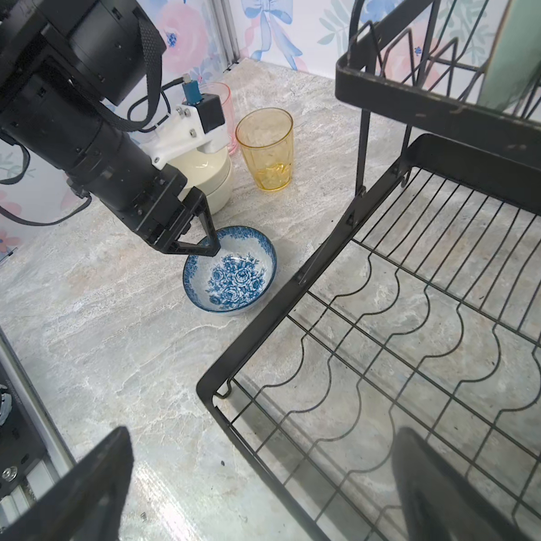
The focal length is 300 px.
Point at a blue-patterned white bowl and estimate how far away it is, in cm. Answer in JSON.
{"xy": [227, 280], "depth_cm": 40.8}
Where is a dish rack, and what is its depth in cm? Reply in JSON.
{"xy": [491, 314], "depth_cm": 32.4}
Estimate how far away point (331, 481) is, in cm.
26.9
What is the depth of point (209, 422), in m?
0.333
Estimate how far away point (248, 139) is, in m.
0.450
